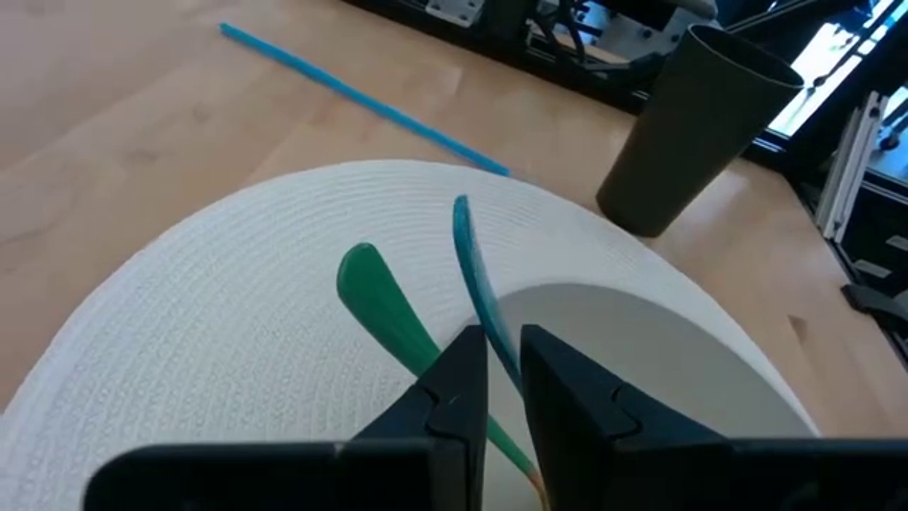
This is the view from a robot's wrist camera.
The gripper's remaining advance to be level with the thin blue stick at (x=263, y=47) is 300 mm.
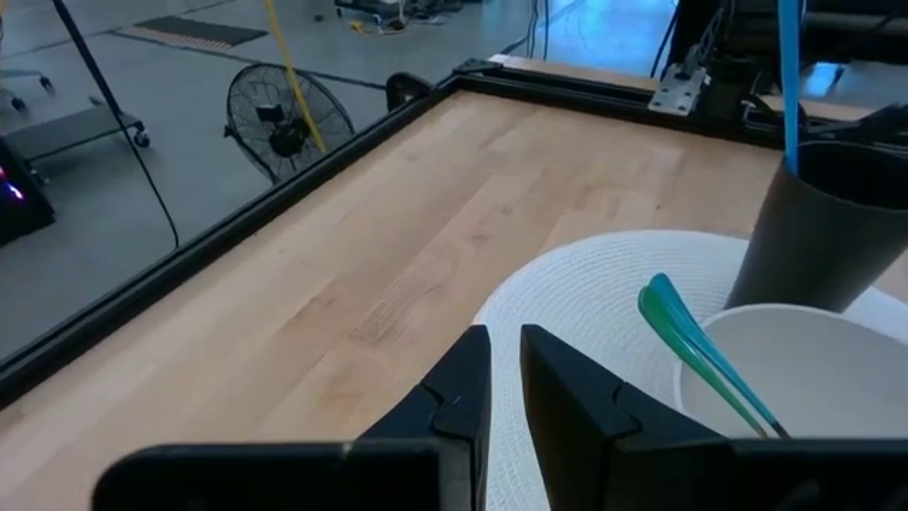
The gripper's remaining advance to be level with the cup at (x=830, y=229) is 139 mm.
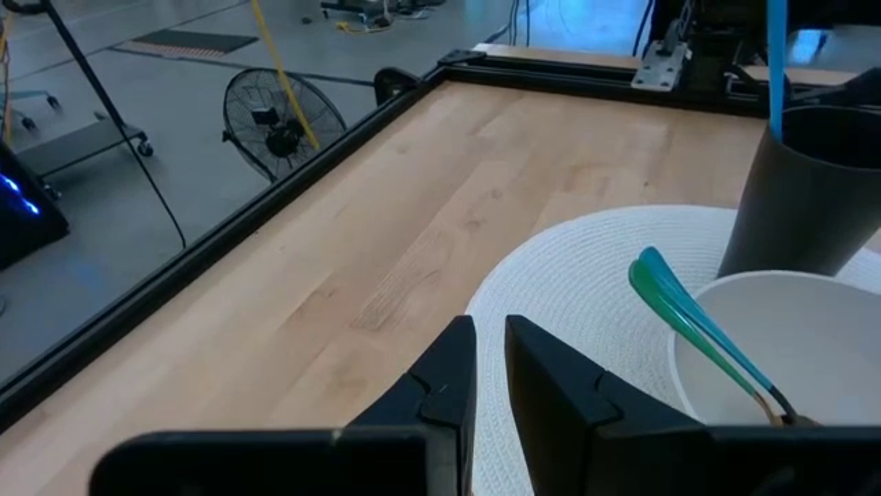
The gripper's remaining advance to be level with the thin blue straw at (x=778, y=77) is 183 mm.
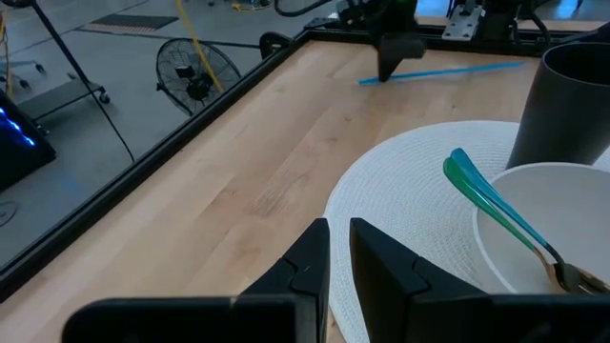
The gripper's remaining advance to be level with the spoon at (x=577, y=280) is 87 mm.
